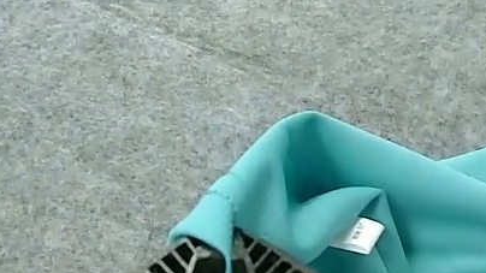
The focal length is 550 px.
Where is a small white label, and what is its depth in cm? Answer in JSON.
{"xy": [359, 237], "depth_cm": 17.4}
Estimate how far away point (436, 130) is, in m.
0.243
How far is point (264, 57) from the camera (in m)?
0.264
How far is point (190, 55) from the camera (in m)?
0.266
